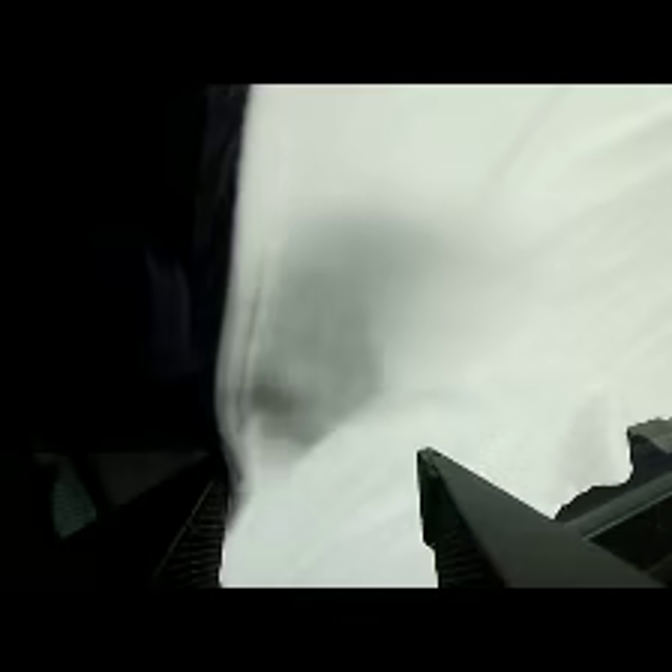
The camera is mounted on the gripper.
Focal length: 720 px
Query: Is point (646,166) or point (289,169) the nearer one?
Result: point (289,169)
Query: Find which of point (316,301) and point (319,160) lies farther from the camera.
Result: point (316,301)
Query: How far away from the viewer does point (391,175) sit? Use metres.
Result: 0.174m
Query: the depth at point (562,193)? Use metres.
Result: 0.222m
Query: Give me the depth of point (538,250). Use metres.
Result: 0.234m
